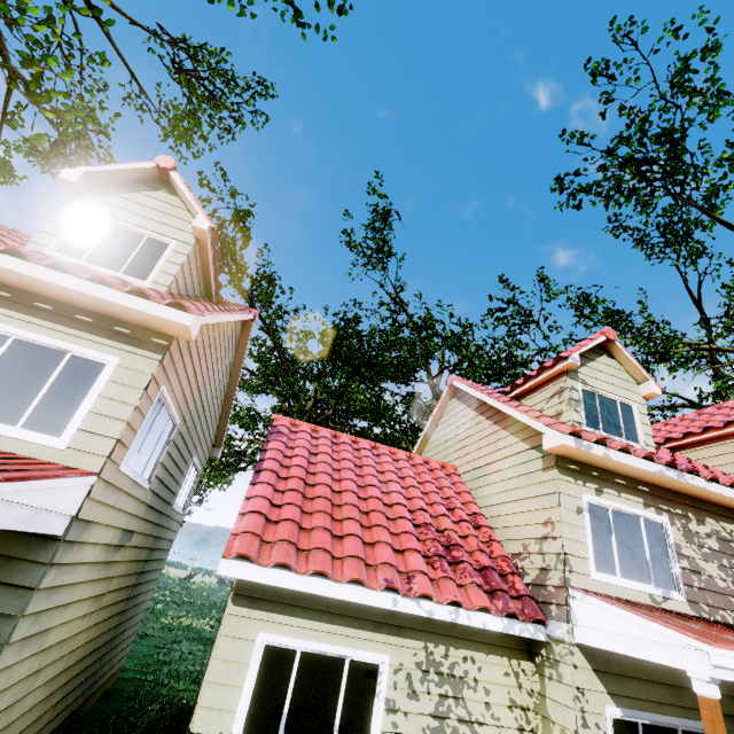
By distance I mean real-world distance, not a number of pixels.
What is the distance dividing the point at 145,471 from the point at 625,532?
885cm

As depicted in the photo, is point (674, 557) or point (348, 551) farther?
point (674, 557)

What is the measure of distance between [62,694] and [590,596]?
8.45 m

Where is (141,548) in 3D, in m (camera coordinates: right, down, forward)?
(-4.83, 3.89, 7.86)

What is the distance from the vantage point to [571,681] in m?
5.32

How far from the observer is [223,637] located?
5066 mm

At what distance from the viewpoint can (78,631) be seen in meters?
5.71

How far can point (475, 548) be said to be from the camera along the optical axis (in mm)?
7059

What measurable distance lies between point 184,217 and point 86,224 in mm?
1527

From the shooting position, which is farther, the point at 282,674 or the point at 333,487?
the point at 333,487

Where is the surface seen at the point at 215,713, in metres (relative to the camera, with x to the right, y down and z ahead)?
(-1.95, 4.45, 4.71)

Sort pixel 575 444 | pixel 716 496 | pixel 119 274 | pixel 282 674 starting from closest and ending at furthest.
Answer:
pixel 282 674, pixel 119 274, pixel 575 444, pixel 716 496

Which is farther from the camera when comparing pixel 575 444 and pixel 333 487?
pixel 333 487

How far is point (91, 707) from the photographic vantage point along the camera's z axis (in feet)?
26.1

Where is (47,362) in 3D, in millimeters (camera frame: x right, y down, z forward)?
(-4467, -56, 5133)

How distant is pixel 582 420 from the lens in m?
7.56

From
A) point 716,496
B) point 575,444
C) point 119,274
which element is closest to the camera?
point 119,274

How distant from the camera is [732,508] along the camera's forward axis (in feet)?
25.4

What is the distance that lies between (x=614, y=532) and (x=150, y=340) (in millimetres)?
8584

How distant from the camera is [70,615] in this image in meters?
5.21

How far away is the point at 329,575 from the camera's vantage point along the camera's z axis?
17.3ft

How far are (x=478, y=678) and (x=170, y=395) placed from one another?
270 inches

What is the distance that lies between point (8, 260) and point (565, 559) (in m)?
9.53
